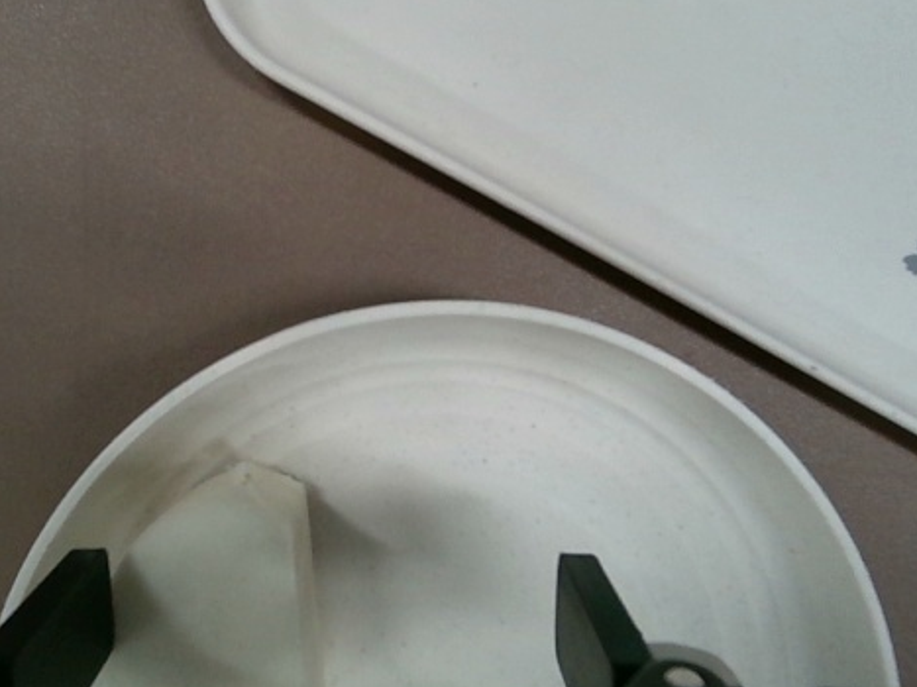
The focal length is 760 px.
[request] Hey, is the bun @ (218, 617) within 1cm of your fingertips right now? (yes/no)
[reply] no
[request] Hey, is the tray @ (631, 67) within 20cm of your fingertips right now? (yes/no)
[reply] yes
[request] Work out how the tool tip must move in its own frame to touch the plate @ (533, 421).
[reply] right by 4.5cm, then up by 3.6cm, then forward by 1.4cm
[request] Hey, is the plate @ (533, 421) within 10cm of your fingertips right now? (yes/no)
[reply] yes
